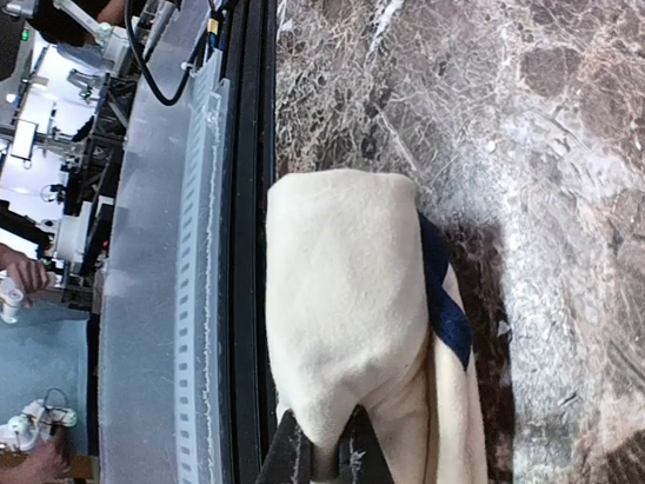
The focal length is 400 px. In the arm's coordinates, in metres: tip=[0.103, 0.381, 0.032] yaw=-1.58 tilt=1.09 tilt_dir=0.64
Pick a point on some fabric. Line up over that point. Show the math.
Fabric: pixel (363, 333)
Spot straight below the gripper: (387, 433)
Error right in the image ≈ 0.022 m, ignoring height (the point only appears left of the landing spot because of the viewpoint)
Error up in the image ≈ 0.027 m
Image right, in the arm's axes = (cos(yaw), sin(yaw)) = (cos(-1.58), sin(-1.58)) = (-0.009, -1.000)
Image up, in the arm's axes = (-sin(yaw), cos(yaw)) = (1.000, -0.009)
Move = error right × image right + error up × image up = 0.022 × (-0.009, -1.000) + 0.027 × (1.000, -0.009) = (0.027, -0.022) m
Goal = tip + move = (0.103, 0.381) + (0.027, -0.022) = (0.130, 0.359) m
Distance to move = √(0.027² + (-0.022)²) = 0.035 m
Lined up already (within 0.02 m)? 0.035 ≥ 0.02, so no
